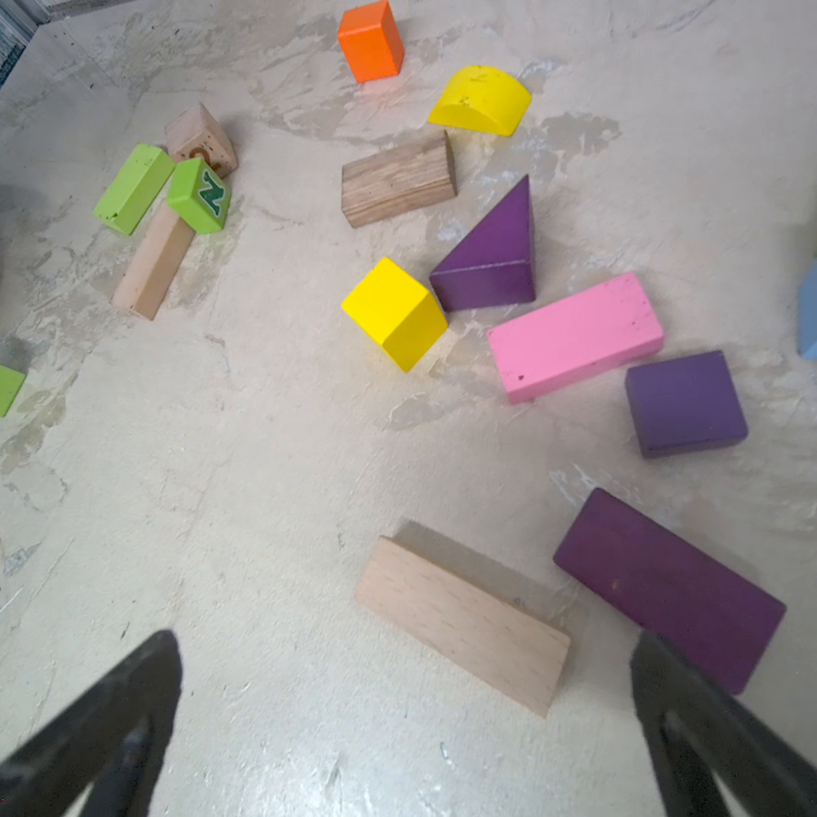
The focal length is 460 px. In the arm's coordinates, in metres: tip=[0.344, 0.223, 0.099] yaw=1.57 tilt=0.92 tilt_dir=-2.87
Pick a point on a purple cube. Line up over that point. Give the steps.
Purple cube: at (684, 404)
Spot straight below the gripper: (480, 649)
Gap right in the image ≈ 0.076 m
Gap up in the image ≈ 0.074 m
Image right, in the arm's axes = (cos(yaw), sin(yaw)) = (cos(1.57), sin(1.57)) = (0.001, 1.000)
Image up, in the arm's axes = (-sin(yaw), cos(yaw)) = (-1.000, 0.001)
Move = gap right · image right + gap up · image up = 0.076 · (0.001, 1.000) + 0.074 · (-1.000, 0.001) = (-0.074, 0.076) m
Target = tip + move = (0.344, 0.223) + (-0.074, 0.076) = (0.270, 0.299) m
Distance to move = √((-0.074)² + 0.076²) = 0.106 m
Lined up already (within 0.02 m)? 0.106 ≥ 0.02, so no
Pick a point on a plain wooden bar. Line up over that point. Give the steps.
Plain wooden bar: at (480, 631)
Spot straight below the gripper: (480, 649)
Gap right in the image ≈ 0.000 m
Gap up in the image ≈ 0.005 m
Image right, in the arm's axes = (cos(yaw), sin(yaw)) = (cos(1.57), sin(1.57)) = (0.001, 1.000)
Image up, in the arm's axes = (-sin(yaw), cos(yaw)) = (-1.000, 0.001)
Move = gap right · image right + gap up · image up = 0.000 · (0.001, 1.000) + 0.005 · (-1.000, 0.001) = (-0.005, 0.000) m
Target = tip + move = (0.344, 0.223) + (-0.005, 0.000) = (0.339, 0.223) m
Distance to move = √((-0.005)² + 0.000²) = 0.005 m
Lined up already (within 0.02 m)? 0.005 < 0.02, so yes
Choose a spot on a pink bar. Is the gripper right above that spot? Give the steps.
Pink bar: at (585, 335)
Spot straight below the gripper: (480, 649)
Gap right in the image ≈ 0.048 m
Gap up in the image ≈ 0.104 m
Image right, in the arm's axes = (cos(yaw), sin(yaw)) = (cos(1.57), sin(1.57)) = (0.001, 1.000)
Image up, in the arm's axes = (-sin(yaw), cos(yaw)) = (-1.000, 0.001)
Move = gap right · image right + gap up · image up = 0.048 · (0.001, 1.000) + 0.104 · (-1.000, 0.001) = (-0.104, 0.048) m
Target = tip + move = (0.344, 0.223) + (-0.104, 0.048) = (0.240, 0.271) m
Distance to move = √((-0.104)² + 0.048²) = 0.115 m
Lined up (within 0.02 m)? 0.115 ≥ 0.02, so no
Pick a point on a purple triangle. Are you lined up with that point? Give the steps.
Purple triangle: at (485, 274)
Spot straight below the gripper: (480, 649)
Gap right in the image ≈ 0.012 m
Gap up in the image ≈ 0.132 m
Image right, in the arm's axes = (cos(yaw), sin(yaw)) = (cos(1.57), sin(1.57)) = (0.001, 1.000)
Image up, in the arm's axes = (-sin(yaw), cos(yaw)) = (-1.000, 0.001)
Move = gap right · image right + gap up · image up = 0.012 · (0.001, 1.000) + 0.132 · (-1.000, 0.001) = (-0.132, 0.012) m
Target = tip + move = (0.344, 0.223) + (-0.132, 0.012) = (0.212, 0.235) m
Distance to move = √((-0.132)² + 0.012²) = 0.133 m
Lined up (within 0.02 m)? 0.133 ≥ 0.02, so no
